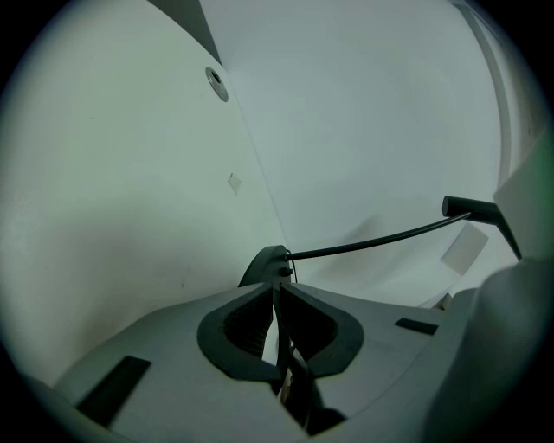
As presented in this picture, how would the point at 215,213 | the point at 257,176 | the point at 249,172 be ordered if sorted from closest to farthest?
the point at 215,213 → the point at 249,172 → the point at 257,176

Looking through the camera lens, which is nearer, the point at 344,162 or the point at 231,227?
the point at 231,227

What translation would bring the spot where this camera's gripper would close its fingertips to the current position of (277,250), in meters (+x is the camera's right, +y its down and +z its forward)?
(-0.006, -0.006, 0.087)

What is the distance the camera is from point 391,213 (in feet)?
0.924

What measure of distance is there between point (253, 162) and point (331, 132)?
168mm

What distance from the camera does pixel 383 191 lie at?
0.263 metres

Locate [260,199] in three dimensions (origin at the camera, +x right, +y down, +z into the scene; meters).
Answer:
(-0.027, -0.037, 0.235)

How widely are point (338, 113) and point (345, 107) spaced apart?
21 mm

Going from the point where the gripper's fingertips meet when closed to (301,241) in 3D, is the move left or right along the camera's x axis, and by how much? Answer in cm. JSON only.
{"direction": "right", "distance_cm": 6.1}

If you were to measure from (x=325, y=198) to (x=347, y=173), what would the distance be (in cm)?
7.4

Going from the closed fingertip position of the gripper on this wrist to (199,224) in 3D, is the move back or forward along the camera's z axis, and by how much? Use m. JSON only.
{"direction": "back", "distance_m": 0.019}

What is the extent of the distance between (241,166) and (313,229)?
0.760 feet

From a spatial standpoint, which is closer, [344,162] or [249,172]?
[249,172]

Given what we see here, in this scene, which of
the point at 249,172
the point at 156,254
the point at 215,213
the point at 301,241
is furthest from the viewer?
the point at 301,241

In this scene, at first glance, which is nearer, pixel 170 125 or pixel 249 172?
pixel 170 125

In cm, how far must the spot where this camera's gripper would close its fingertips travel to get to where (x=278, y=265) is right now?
7.9

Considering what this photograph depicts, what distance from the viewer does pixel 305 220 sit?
1.040 feet

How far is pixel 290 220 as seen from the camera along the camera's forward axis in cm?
32.1

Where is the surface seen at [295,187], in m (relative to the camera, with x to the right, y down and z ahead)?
(0.044, -0.073, 0.287)

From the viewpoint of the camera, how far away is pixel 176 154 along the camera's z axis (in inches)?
2.94

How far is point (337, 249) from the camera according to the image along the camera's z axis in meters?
0.206

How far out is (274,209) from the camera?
1.027 feet

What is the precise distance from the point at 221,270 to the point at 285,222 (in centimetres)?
23.8

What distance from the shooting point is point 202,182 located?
0.101 metres

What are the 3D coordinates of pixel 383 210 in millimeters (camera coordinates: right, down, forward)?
(280, -23, 282)

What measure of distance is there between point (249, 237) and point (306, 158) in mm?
201

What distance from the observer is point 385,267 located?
1.166 feet
